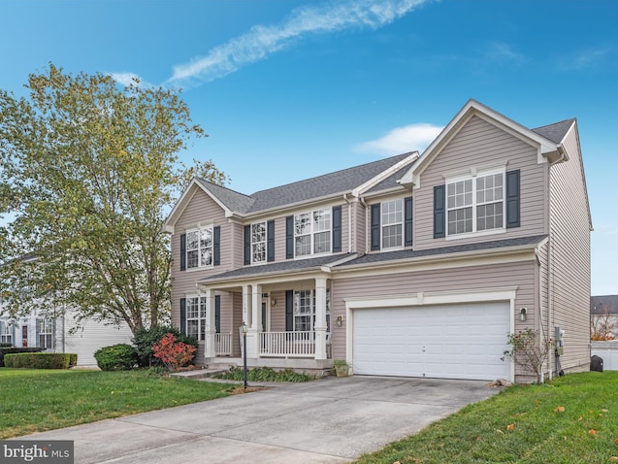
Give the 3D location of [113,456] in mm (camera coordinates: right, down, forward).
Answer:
(-2706, 3102, 7255)

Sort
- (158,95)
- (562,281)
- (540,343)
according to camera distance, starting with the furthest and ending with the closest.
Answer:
(158,95) → (562,281) → (540,343)

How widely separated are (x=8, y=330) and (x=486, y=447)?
3456 centimetres

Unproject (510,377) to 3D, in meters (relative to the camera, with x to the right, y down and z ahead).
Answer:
(4.93, 3.54, 12.85)

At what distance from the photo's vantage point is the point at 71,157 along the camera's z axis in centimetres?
2104

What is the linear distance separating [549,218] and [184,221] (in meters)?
14.6

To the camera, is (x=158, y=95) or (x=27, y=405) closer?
(x=27, y=405)

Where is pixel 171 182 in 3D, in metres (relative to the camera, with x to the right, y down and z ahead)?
(-6.09, -2.21, 23.23)

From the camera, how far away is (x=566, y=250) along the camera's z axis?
15.9 meters

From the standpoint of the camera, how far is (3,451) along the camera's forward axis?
7535mm

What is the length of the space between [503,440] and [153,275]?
734 inches

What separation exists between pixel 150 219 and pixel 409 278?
40.2 ft

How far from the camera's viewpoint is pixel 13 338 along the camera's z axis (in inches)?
1303

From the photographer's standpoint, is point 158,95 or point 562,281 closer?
point 562,281

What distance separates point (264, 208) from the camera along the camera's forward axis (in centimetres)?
2087

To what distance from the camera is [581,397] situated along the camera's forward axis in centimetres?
956

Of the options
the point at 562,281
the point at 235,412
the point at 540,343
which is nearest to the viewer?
the point at 235,412

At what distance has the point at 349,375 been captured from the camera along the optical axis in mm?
16048

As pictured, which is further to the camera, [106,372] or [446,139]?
[106,372]

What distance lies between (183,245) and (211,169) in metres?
7.29

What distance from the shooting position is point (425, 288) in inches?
577

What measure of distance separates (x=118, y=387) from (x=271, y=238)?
839 cm

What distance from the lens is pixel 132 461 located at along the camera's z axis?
6959 mm
